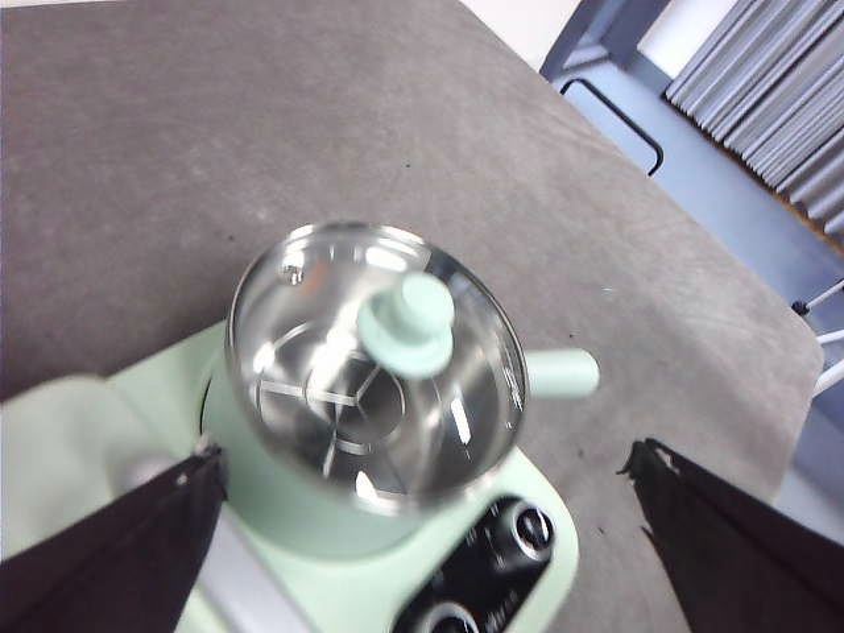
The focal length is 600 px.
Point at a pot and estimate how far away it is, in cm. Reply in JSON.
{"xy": [373, 375], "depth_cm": 30.0}
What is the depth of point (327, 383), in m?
0.290
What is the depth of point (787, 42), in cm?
277.1
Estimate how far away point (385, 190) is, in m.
0.592
